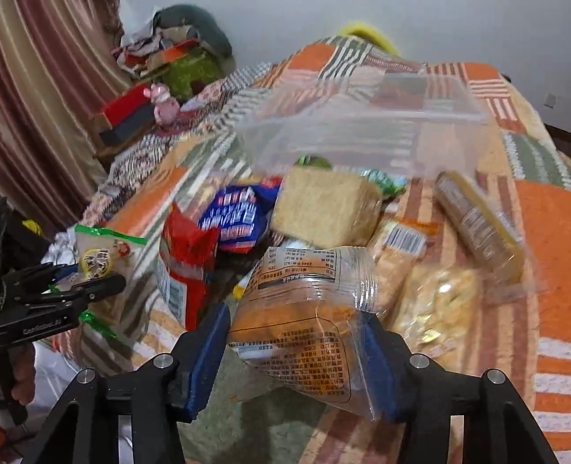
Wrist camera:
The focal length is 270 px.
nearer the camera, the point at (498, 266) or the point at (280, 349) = The point at (280, 349).
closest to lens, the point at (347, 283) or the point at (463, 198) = The point at (347, 283).
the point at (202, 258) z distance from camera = 18.2 centimetres.
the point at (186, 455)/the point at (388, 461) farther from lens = The point at (186, 455).
